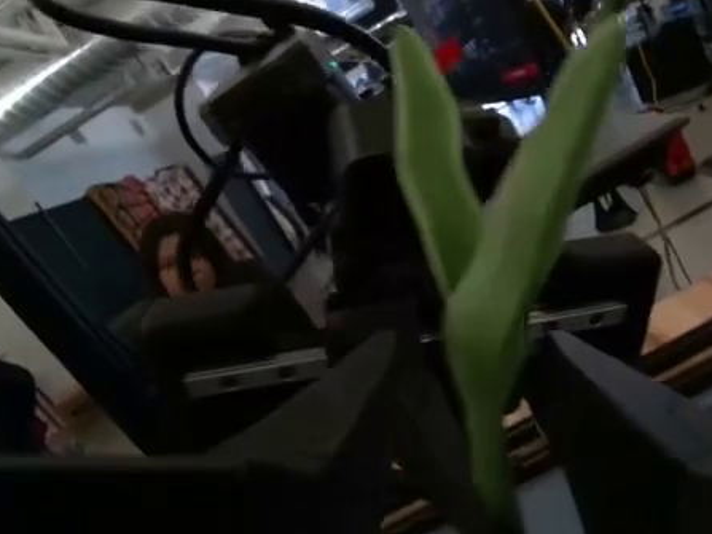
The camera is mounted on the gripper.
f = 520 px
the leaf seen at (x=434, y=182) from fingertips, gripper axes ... 0.9 cm left, then 3.1 cm up, then 2.4 cm forward
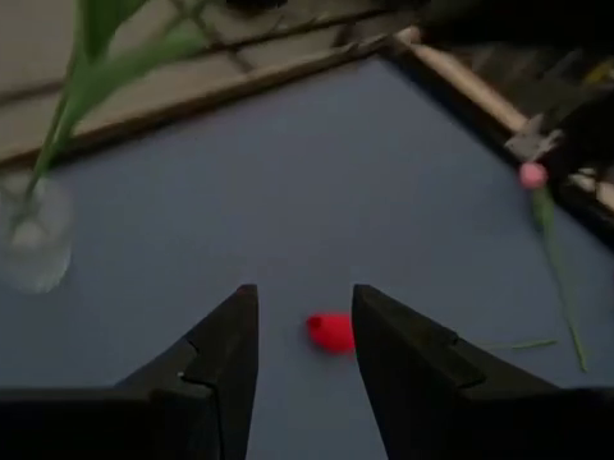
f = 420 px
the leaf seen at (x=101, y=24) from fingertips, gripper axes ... 9.0 cm left, then 8.2 cm up, then 11.9 cm forward
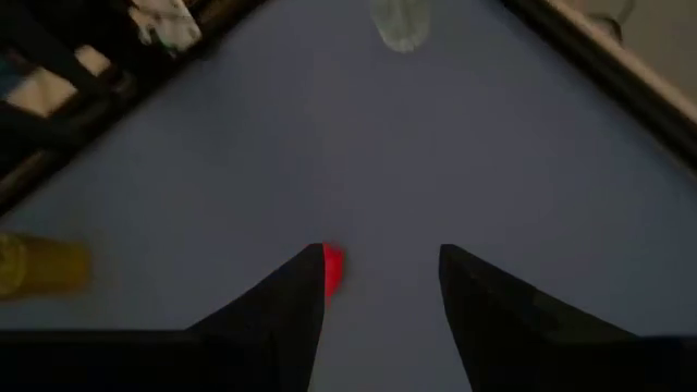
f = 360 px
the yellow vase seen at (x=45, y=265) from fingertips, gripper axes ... 34.2 cm left, then 14.5 cm down, then 23.2 cm forward
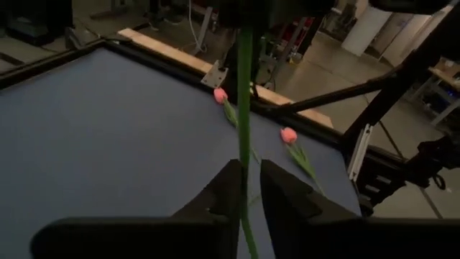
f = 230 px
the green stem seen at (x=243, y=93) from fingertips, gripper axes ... 0.5 cm left, then 3.8 cm up, then 0.4 cm back
